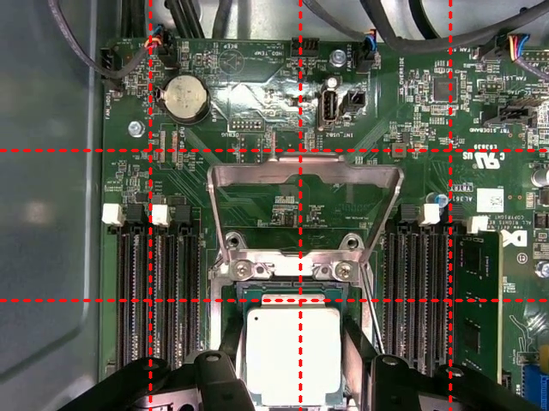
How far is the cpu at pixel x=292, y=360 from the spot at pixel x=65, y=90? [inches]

Approximately 5.7 in.

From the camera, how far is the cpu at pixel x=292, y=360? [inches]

Approximately 5.8 in.

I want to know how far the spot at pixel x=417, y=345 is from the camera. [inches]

Approximately 6.2 in.

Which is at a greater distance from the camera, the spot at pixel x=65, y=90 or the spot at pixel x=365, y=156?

The spot at pixel x=365, y=156.

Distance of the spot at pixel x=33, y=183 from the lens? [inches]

Approximately 4.6 in.

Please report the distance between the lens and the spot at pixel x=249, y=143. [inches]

Approximately 6.3 in.

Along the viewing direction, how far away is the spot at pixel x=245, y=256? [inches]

Approximately 6.1 in.

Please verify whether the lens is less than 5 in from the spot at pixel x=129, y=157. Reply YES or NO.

NO.

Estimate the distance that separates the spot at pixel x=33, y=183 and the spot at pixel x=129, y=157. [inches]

Approximately 1.9 in.

